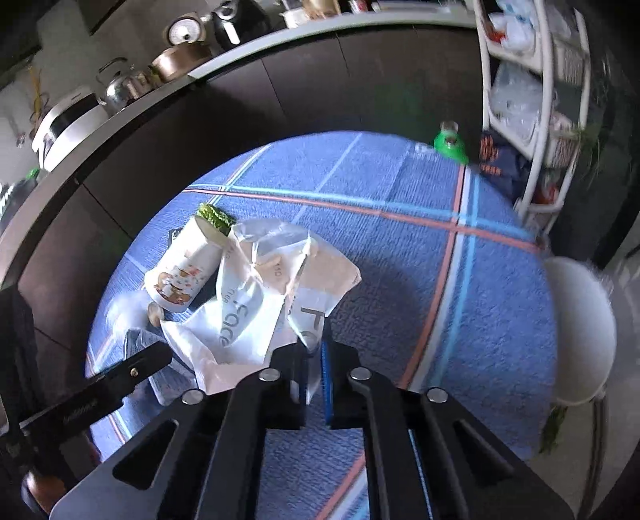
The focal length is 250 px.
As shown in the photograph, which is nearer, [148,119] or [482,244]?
[482,244]

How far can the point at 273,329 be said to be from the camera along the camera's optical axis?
13.1cm

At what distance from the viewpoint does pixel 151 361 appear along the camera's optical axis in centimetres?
13.9

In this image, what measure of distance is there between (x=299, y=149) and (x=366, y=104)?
731mm

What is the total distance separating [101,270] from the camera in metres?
0.437

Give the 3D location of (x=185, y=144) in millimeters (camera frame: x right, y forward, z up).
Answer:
(-484, 749, 469)

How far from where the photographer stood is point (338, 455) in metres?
0.117

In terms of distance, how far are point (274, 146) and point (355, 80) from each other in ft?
2.262

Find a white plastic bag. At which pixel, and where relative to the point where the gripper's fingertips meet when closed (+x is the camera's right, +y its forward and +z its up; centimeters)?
[256, 304], offset (-3.5, 1.5, 1.5)

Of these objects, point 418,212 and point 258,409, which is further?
point 418,212

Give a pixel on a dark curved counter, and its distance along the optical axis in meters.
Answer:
(280,80), 0.767 meters

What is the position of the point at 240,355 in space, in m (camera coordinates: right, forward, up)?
(-0.043, 0.136, -0.052)

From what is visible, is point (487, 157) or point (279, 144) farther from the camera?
point (487, 157)

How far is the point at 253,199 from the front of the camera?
0.299 meters

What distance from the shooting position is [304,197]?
268 millimetres

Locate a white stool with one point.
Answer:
(580, 332)

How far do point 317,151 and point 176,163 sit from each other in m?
0.654

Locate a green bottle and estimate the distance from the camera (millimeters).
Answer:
(450, 140), 621 millimeters

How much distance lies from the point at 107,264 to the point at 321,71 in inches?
38.38

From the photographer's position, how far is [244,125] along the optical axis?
0.927 metres

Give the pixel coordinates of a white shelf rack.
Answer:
(528,100)

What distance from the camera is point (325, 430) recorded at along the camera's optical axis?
13.0 centimetres
